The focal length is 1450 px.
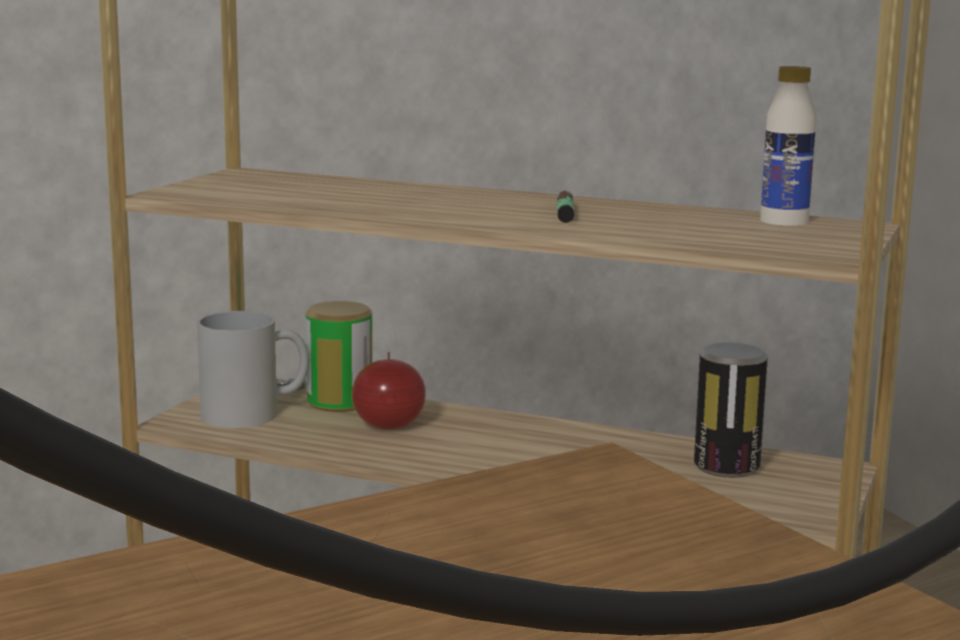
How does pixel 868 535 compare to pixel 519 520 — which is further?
pixel 868 535

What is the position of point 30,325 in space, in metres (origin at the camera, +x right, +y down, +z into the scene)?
(-0.802, 0.010, 2.593)

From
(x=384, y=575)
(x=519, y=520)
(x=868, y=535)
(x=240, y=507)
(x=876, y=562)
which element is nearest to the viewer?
(x=240, y=507)

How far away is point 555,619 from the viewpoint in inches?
12.52

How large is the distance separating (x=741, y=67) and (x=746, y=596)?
278.6 cm

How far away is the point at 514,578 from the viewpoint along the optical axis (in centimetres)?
31.5

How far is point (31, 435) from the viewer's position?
23.8 centimetres

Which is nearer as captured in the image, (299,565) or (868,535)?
(299,565)

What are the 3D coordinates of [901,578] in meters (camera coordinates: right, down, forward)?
(0.114, 0.070, 0.392)

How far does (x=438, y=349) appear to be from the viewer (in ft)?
9.588

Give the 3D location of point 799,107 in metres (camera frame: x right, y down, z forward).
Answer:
(0.300, -0.200, 1.365)

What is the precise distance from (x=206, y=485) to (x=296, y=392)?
4.657 feet

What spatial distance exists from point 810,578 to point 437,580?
123mm

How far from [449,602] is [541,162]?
2.641 m

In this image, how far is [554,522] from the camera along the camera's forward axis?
2.862ft

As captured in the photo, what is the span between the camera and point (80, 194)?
8.434 ft

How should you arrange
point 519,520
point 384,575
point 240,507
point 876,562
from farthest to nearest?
point 519,520 → point 876,562 → point 384,575 → point 240,507

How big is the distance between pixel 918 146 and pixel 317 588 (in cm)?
261.9

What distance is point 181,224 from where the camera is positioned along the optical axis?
104.52 inches

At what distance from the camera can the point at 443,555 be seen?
0.824m

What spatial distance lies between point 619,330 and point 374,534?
7.410 ft

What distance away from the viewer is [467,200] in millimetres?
1494

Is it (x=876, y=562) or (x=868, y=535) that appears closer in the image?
(x=876, y=562)
